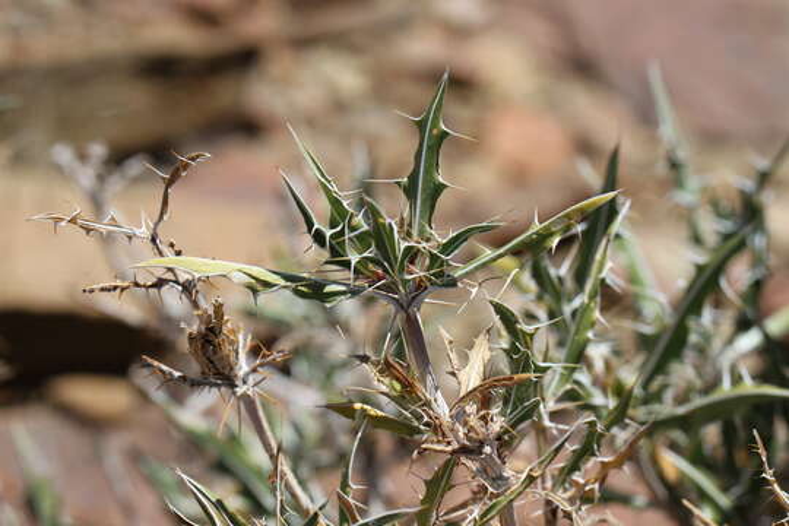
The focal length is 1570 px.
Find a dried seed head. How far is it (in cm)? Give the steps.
Pixel: (216, 344)
Edge pixels: (214, 300), (225, 379)
Size in pixels = √((225 - 214)² + (379 - 300)²) = 80 px
Actual size ≈ 2.2 cm
Distance from the camera = focal length × actual size / size in pixels = 1570 × 2.2 / 80 = 43.2 cm
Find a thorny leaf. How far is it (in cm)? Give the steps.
Pixel: (257, 276)
Edge pixels: (135, 265), (363, 291)
Size in pixels = √((363 - 135)² + (291 - 265)²) = 229 px
Actual size ≈ 6.2 cm
Distance from the camera = focal length × actual size / size in pixels = 1570 × 6.2 / 229 = 42.5 cm
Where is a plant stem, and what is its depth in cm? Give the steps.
Pixel: (275, 453)
Edge pixels: (244, 395), (309, 516)
Size in pixels = √((309 - 244)² + (516 - 395)²) = 137 px
Actual size ≈ 4.0 cm
Distance from the camera = focal length × actual size / size in pixels = 1570 × 4.0 / 137 = 45.8 cm
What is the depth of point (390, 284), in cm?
43.6
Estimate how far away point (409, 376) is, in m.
0.423
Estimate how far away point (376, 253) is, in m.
0.437
